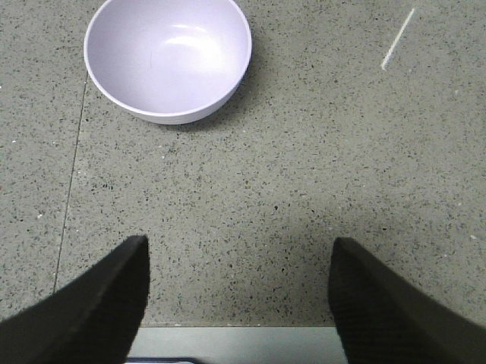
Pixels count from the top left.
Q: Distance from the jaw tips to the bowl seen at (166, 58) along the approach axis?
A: 264 millimetres
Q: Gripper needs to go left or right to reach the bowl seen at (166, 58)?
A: Left
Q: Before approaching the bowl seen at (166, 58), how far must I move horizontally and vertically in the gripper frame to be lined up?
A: 67 millimetres to the left, 43 millimetres up
